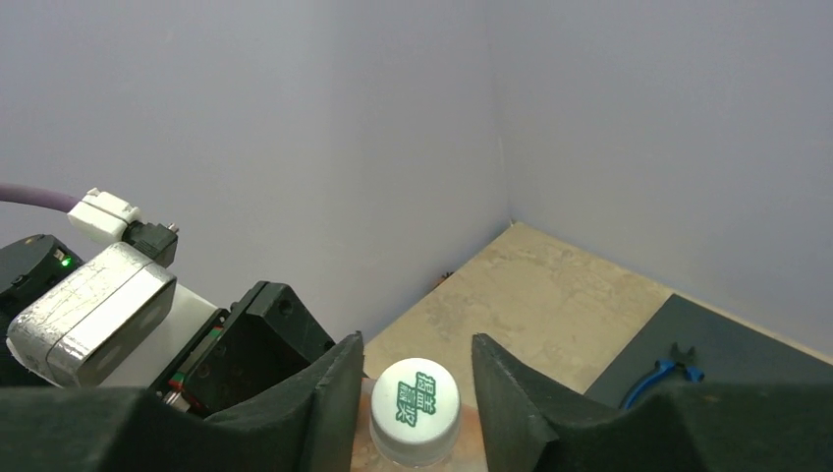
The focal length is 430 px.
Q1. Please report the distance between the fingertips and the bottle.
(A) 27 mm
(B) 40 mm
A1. A

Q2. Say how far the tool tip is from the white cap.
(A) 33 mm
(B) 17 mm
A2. B

